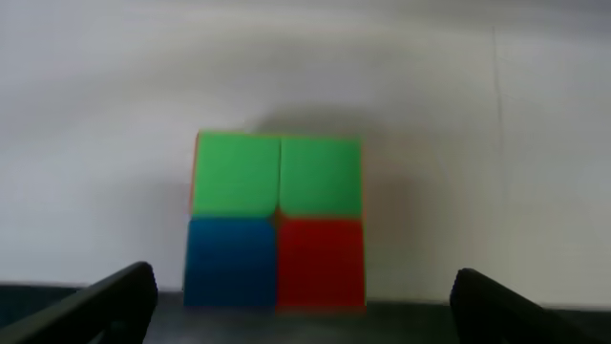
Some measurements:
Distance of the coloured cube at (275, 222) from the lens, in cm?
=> It's 9 cm away.
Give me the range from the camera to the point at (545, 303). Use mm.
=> The point at (545, 303) sits about 141 mm away.
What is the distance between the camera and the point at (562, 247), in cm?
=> Estimated at 15 cm.
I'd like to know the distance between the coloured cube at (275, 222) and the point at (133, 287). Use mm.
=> It comes to 42 mm.
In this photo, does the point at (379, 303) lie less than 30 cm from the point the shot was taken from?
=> yep
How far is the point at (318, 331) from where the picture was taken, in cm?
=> Close to 14 cm.
